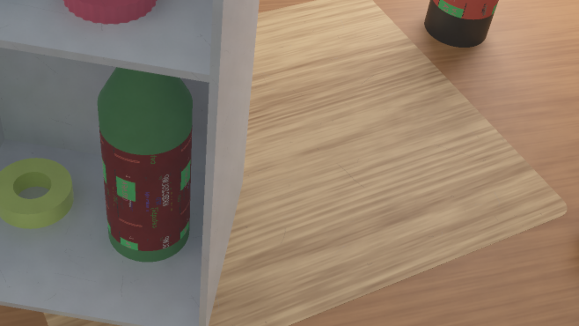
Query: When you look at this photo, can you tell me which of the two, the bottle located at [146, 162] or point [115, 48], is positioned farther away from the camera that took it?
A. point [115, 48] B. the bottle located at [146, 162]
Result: B
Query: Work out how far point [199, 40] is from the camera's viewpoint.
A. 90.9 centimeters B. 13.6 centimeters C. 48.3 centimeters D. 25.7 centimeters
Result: C
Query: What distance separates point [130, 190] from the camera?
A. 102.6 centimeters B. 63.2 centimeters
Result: B
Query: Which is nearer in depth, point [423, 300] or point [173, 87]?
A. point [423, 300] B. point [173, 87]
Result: B
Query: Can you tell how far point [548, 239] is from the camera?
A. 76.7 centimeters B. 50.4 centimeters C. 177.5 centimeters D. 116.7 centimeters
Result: A
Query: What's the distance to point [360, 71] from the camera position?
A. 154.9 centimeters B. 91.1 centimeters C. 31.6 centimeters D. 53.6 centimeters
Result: B
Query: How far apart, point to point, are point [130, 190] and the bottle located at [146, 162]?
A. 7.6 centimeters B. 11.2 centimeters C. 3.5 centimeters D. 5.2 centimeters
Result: C
